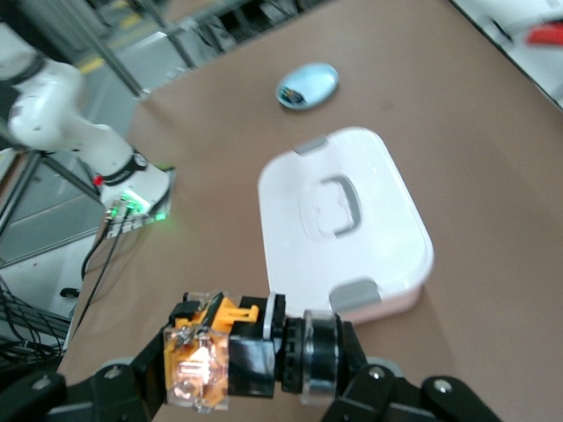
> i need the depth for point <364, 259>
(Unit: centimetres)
47.5 centimeters
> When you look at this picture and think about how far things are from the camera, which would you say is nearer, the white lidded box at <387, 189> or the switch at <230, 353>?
the switch
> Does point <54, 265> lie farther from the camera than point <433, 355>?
yes
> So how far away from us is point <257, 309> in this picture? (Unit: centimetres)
13.9 centimeters
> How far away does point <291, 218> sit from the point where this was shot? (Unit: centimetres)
56.7 centimeters
